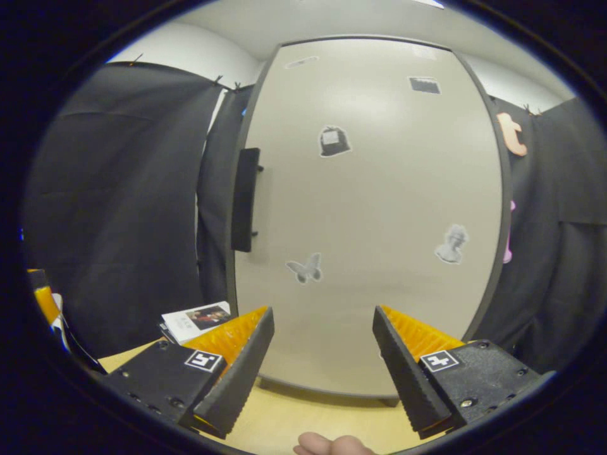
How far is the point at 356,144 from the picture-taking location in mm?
221

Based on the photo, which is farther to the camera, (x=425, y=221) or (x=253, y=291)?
(x=253, y=291)

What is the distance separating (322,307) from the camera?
252 millimetres

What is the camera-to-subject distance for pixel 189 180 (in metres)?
0.885

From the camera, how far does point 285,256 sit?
266 mm

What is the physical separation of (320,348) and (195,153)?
107.2 centimetres

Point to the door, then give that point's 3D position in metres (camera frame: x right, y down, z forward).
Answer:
(371, 221), at (0.078, -0.008, 0.222)

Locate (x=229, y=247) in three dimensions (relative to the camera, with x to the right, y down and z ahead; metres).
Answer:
(-0.115, 0.034, 0.297)

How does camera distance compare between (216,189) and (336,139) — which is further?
(216,189)

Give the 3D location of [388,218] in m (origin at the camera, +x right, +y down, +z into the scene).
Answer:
(0.096, -0.011, 0.214)

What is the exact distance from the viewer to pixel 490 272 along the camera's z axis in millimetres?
165

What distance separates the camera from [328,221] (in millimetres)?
241

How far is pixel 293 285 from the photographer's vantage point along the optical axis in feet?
0.871

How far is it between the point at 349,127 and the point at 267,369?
0.491m

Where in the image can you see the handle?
(245, 200)

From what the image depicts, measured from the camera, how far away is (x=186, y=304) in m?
0.887

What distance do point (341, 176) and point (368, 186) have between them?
3.5 cm

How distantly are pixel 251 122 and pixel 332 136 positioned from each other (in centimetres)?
14.4

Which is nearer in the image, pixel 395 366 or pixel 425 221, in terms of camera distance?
pixel 395 366
